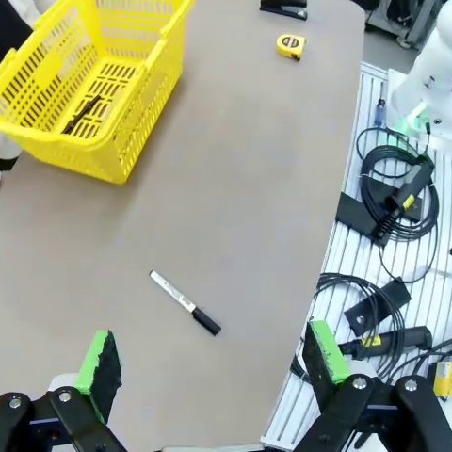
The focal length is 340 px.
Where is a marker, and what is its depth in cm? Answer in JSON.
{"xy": [201, 317], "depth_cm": 48.6}
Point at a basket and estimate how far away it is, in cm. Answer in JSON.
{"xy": [80, 96], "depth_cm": 63.5}
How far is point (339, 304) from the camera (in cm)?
62.6
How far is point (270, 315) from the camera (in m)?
0.491
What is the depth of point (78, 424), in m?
0.080
